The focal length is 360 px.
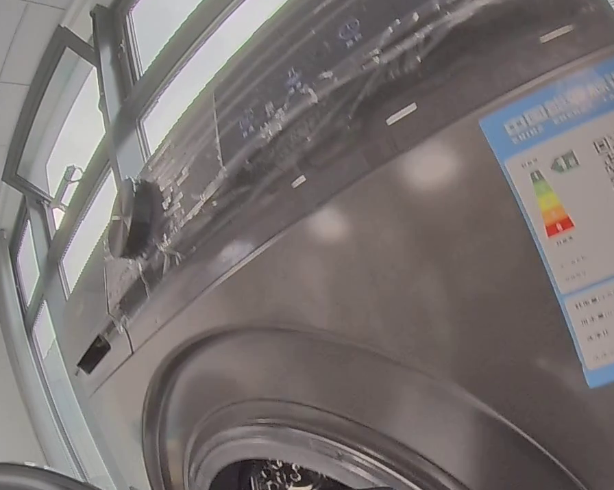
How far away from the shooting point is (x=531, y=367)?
112mm

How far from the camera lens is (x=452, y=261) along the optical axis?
132mm

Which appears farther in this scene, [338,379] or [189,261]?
[189,261]

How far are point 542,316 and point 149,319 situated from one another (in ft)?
0.869

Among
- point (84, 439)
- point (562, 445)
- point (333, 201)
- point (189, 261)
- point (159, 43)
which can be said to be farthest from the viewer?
point (84, 439)

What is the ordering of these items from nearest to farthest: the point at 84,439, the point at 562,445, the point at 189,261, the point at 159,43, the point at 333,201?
the point at 562,445 → the point at 333,201 → the point at 189,261 → the point at 159,43 → the point at 84,439

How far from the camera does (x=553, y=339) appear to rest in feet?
0.351

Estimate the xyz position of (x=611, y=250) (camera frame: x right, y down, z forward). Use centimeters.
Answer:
(10.4, -0.4, 9.5)

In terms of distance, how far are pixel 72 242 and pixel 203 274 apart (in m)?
2.722

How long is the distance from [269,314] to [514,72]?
160mm

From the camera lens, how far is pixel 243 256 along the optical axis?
7.86 inches

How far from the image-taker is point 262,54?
0.631ft

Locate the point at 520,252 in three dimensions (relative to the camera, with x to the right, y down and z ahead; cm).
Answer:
(7.7, 0.0, 11.6)

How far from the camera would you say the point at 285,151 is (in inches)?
6.90

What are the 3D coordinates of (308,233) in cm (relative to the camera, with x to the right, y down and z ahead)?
(0.1, -0.6, 17.3)

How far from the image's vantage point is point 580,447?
0.317 feet

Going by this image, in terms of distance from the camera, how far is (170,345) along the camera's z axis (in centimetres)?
25.6

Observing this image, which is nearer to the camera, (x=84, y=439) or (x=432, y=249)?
(x=432, y=249)

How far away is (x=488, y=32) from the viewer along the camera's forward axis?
0.120 metres

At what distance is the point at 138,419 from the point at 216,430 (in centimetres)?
12.8

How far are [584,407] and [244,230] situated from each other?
182mm

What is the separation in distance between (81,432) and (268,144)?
3506mm

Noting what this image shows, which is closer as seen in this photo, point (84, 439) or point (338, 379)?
point (338, 379)
